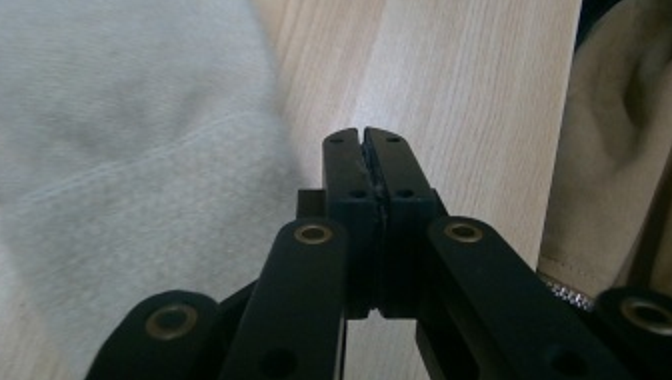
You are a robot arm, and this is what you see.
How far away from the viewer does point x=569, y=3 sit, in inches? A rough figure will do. 7 inches.
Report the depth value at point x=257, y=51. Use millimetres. 131 millimetres.
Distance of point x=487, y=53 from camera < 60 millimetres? No.
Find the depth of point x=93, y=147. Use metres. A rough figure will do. 0.11 metres.
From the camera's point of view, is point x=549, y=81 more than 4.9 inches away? Yes.
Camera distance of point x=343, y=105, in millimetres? 143 millimetres.
